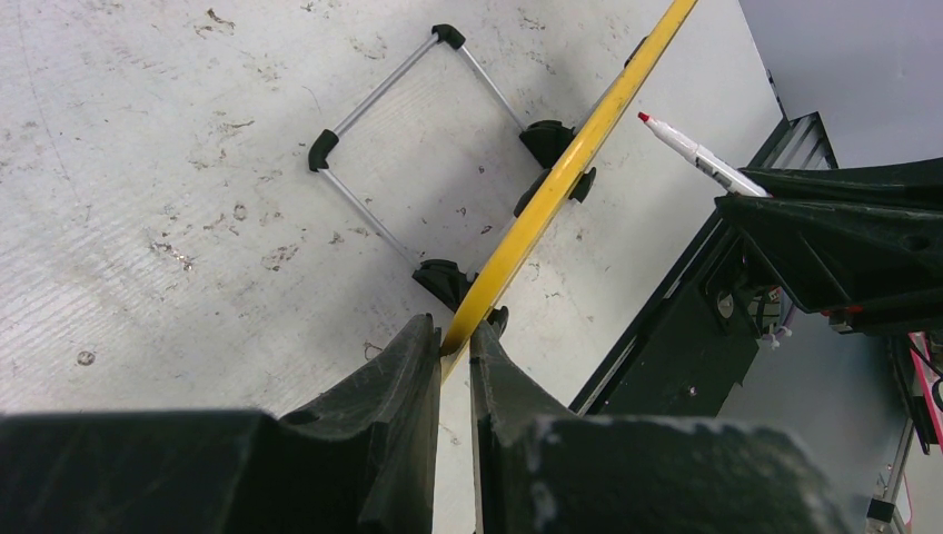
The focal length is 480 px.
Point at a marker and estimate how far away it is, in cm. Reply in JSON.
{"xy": [725, 175], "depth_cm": 24.5}
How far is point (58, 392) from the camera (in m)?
0.217
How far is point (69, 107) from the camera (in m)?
0.227
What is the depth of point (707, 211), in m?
0.524
